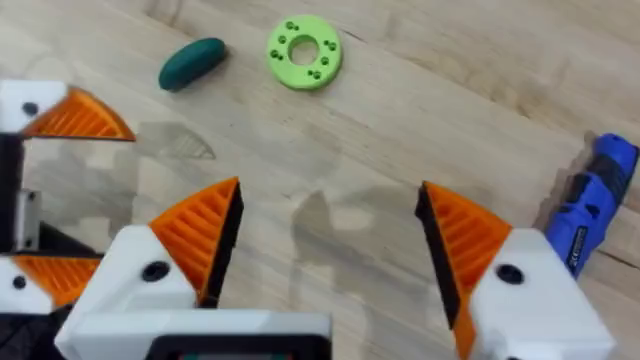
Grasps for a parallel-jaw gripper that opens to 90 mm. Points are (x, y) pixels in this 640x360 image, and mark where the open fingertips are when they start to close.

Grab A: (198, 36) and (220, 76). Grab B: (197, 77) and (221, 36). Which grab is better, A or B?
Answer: A

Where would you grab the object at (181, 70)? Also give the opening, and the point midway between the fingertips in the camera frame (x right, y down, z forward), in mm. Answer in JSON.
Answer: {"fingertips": [[180, 42], [208, 90]], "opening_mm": 71, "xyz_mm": [-160, -133, 448]}

